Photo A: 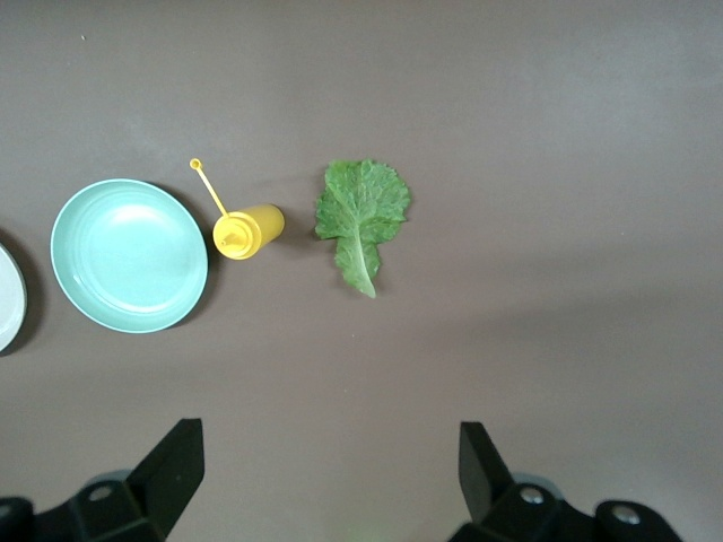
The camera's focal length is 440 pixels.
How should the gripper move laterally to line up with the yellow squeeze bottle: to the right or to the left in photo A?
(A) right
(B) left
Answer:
(B)
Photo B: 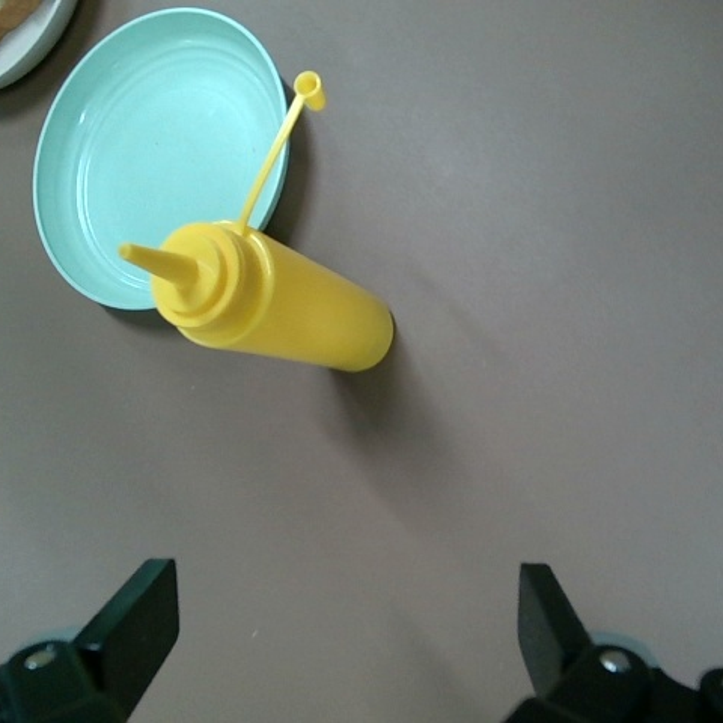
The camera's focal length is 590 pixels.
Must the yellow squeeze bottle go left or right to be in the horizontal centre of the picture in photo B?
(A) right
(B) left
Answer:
(A)
